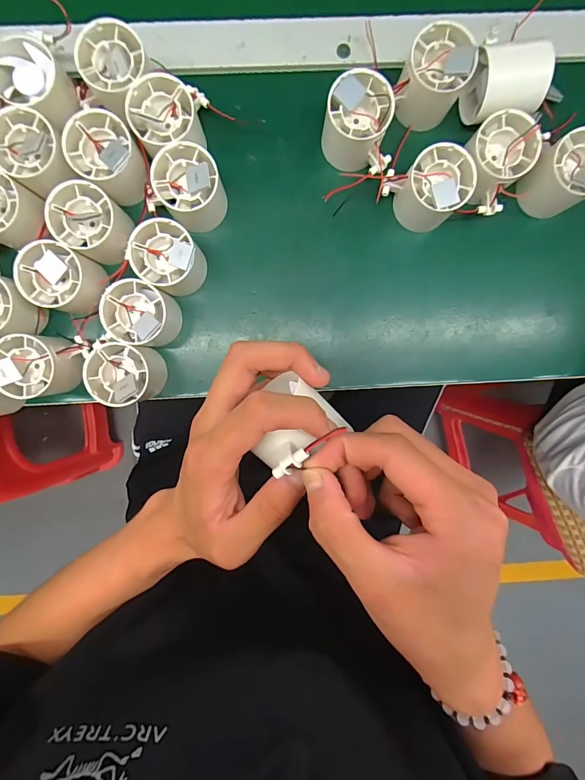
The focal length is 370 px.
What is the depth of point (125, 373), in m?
0.306
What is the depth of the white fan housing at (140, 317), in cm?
33.1
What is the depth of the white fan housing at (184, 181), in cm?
32.0
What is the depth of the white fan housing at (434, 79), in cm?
32.0
